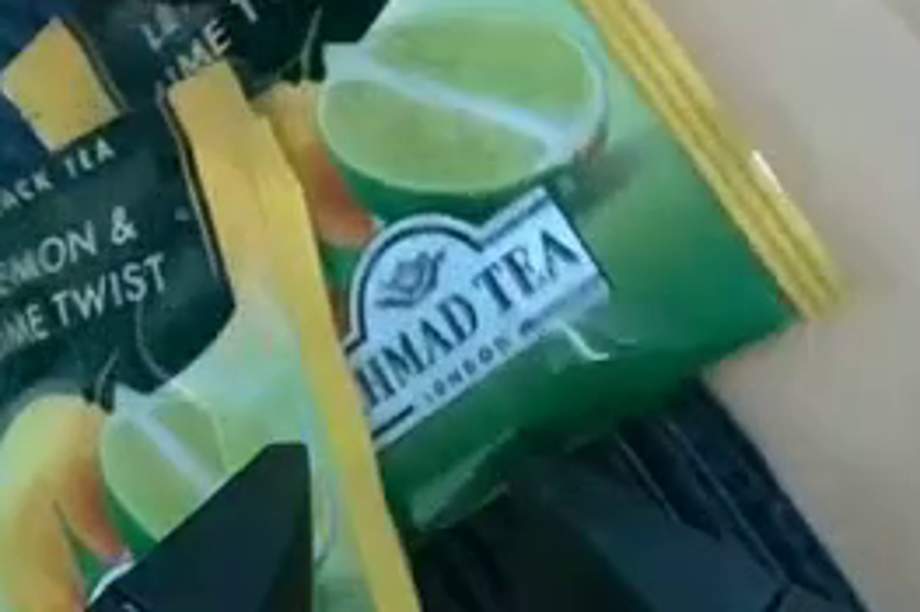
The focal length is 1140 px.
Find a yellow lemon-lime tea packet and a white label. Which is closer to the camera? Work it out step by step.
Yellow lemon-lime tea packet: pixel (106, 302), depth ≈ 12.7 cm
White label: pixel (463, 288), depth ≈ 10.5 cm
Comparison: 10.5 < 12.7
Closer to the camera: white label
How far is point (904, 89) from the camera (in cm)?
10.2
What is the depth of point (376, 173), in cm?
10.9
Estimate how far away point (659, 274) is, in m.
0.099
